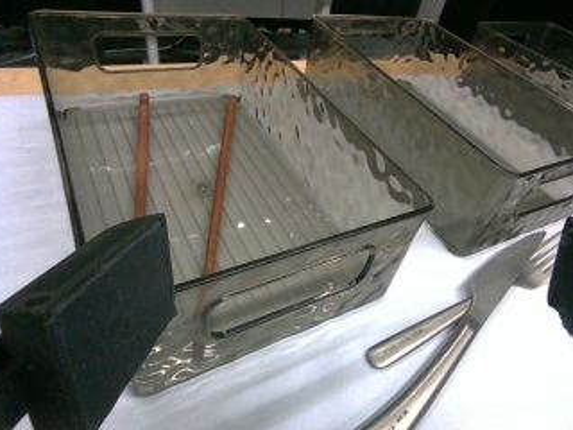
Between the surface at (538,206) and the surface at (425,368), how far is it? 16.1cm.
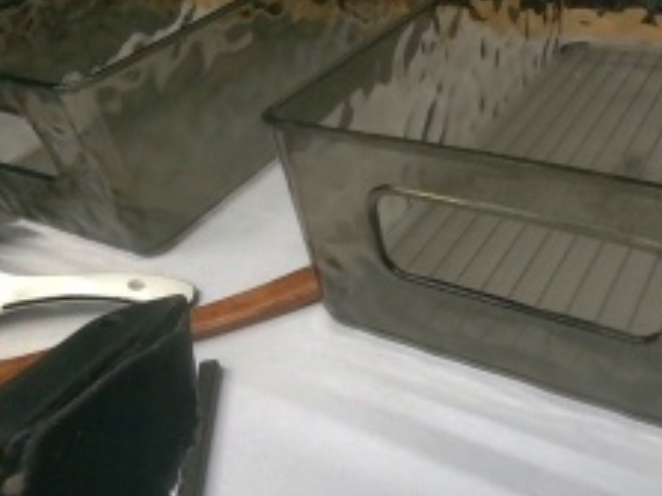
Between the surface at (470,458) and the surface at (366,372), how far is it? 4.7cm.
